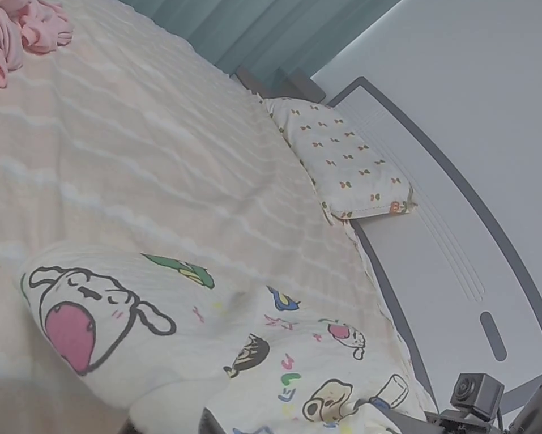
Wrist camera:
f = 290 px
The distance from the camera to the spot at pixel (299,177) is 929 mm.
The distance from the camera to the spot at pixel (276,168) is 769 mm.
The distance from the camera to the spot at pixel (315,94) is 1556 mm.
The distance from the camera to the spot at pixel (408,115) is 1279 mm.
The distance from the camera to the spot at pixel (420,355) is 906 mm.
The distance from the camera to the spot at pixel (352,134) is 1285 mm.
